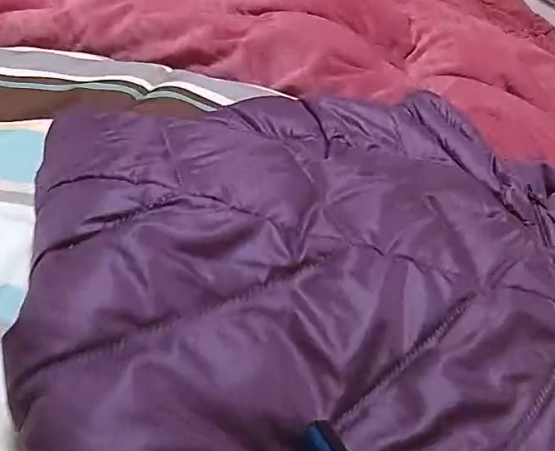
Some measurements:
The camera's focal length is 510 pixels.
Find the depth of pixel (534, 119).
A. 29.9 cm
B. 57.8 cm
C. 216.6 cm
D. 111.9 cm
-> B.
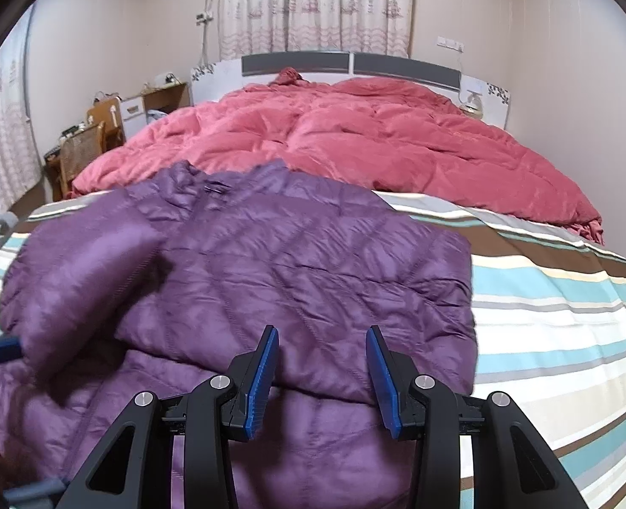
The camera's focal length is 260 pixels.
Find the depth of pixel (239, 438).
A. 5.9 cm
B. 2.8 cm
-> A.
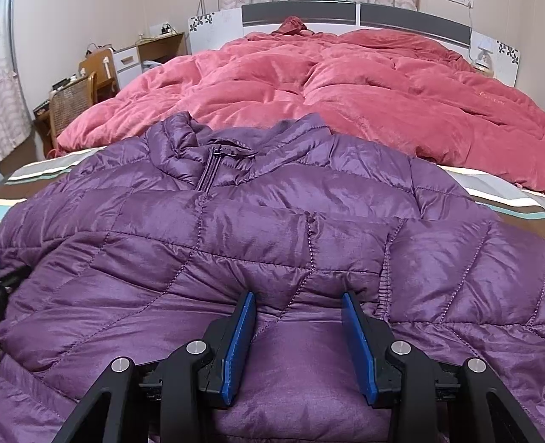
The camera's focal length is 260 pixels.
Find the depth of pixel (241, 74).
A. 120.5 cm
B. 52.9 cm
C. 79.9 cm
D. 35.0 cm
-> B.
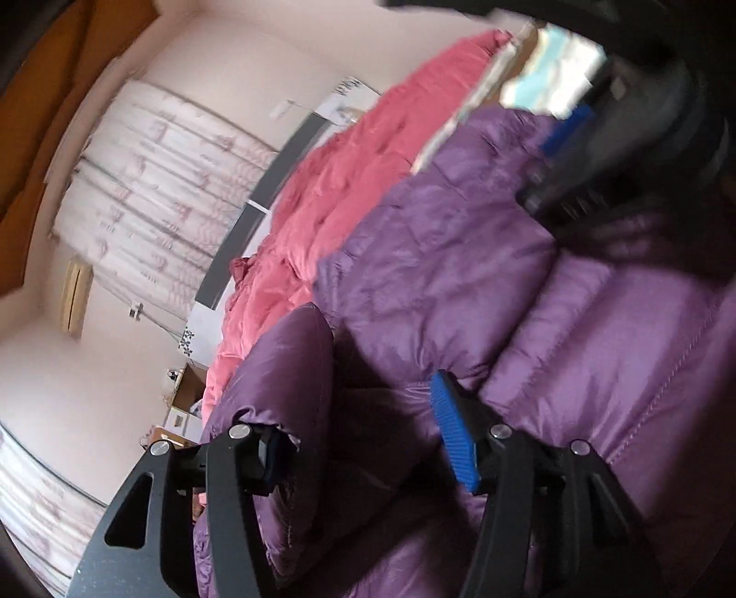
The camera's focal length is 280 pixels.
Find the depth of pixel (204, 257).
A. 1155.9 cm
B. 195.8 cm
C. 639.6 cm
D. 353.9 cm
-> B.
